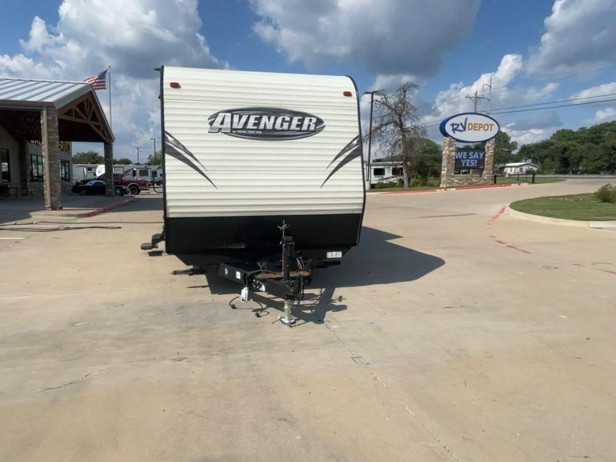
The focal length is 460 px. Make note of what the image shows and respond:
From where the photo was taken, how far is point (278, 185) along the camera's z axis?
6.13 m

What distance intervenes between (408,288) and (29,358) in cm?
518

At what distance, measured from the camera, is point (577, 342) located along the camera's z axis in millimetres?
5131

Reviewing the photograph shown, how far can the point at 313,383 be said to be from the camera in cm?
399

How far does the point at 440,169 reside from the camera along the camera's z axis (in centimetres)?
5615

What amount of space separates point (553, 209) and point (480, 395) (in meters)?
17.1

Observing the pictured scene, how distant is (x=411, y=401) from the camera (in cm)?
375

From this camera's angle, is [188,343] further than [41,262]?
No

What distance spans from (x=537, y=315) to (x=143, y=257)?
7131 mm

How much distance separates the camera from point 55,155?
61.4 feet

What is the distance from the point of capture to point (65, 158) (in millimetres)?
36919

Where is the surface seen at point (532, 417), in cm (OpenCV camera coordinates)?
(166, 139, 357)

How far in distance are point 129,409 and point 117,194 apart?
33.5m

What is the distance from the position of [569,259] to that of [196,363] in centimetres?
825

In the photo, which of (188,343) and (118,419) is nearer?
(118,419)

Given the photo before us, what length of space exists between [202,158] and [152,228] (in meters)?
8.94

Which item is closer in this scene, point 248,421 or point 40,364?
point 248,421

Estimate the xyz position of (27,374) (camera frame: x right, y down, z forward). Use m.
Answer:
(-2.50, 1.28, 3.95)

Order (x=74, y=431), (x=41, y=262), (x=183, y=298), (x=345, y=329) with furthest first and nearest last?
(x=41, y=262)
(x=183, y=298)
(x=345, y=329)
(x=74, y=431)

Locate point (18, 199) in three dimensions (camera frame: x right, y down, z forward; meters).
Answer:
(-16.71, -1.80, 25.57)

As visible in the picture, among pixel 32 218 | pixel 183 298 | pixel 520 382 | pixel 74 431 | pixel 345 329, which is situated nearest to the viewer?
pixel 74 431

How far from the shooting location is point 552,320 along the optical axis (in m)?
5.85

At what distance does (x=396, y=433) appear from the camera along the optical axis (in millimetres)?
3290
